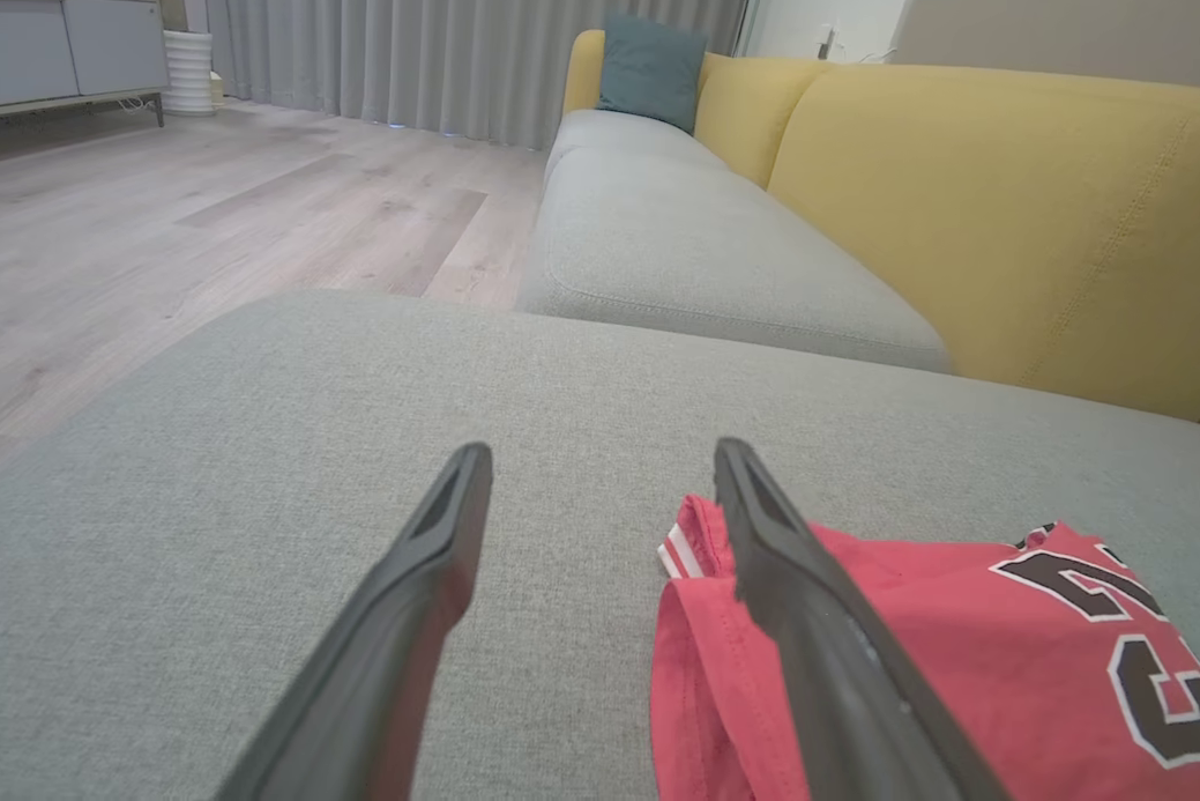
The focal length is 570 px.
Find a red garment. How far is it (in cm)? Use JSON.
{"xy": [1038, 637], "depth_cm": 18.9}
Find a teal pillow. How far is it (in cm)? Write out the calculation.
Location: (653, 53)
Edges: (602, 66), (698, 80)
Span in the image = √((698 - 602)² + (80 - 66)²) = 97 px
Real span ≈ 44.0 cm
Depth = focal length · real span / span in the image = 570 · 44.0 / 97 = 258.6 cm
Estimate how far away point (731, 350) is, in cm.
48.1
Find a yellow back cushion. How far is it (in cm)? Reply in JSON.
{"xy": [1094, 215], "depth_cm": 60.6}
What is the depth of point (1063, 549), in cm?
24.0
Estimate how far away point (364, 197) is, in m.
2.000
